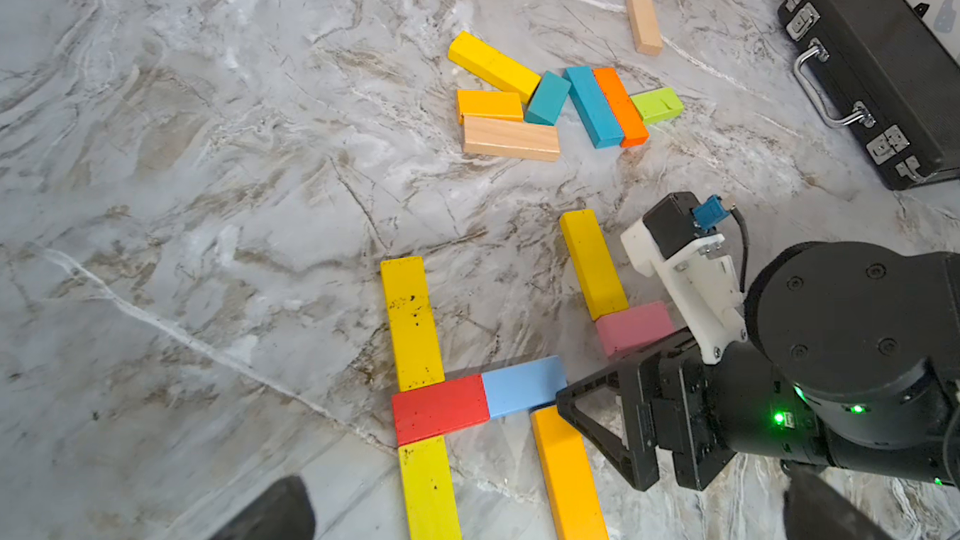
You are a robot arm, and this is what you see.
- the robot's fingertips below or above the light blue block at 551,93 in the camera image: below
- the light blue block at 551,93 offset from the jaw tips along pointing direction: 42 centimetres
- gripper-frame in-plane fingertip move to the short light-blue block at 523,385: 2 centimetres left, 16 centimetres down
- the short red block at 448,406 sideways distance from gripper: 6 centimetres left
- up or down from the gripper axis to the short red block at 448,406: down
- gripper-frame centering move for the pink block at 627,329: 7 centimetres right, 15 centimetres down
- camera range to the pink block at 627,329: 38 centimetres
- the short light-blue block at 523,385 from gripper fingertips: 25 centimetres
